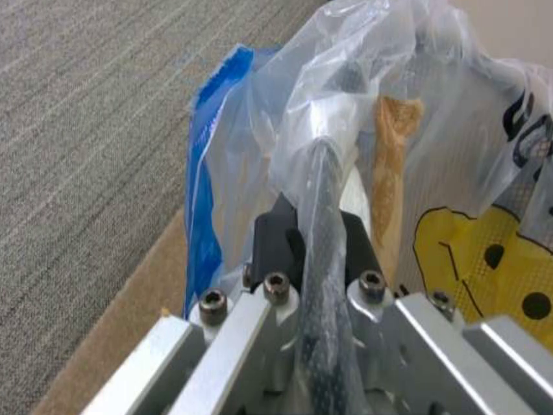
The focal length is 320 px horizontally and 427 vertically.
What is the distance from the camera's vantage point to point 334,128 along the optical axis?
109 mm

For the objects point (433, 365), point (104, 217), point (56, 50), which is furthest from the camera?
point (56, 50)

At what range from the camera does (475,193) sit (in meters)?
0.201

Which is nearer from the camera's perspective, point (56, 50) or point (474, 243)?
point (474, 243)

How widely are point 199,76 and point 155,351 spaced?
0.679 m

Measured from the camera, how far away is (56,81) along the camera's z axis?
0.597 metres

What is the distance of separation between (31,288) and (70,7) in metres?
0.496

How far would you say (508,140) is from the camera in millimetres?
182

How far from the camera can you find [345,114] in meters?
0.112

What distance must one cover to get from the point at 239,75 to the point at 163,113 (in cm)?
53.6

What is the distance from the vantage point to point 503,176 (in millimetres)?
192

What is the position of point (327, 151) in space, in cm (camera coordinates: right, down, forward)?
(1.7, -1.4, 10.6)

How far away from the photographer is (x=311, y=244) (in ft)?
0.335

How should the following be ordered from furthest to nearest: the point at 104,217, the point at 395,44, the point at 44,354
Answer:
the point at 104,217 > the point at 44,354 > the point at 395,44

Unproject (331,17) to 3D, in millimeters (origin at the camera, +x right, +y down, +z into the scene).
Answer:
(23, -62, 137)

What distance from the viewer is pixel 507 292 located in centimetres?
21.5

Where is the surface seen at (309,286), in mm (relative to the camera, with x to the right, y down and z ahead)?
(10, 18, 98)

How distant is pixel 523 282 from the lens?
208 mm

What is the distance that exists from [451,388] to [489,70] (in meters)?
0.148

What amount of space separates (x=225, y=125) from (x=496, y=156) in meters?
0.160

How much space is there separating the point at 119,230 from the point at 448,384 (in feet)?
1.749

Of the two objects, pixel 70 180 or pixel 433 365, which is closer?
pixel 433 365
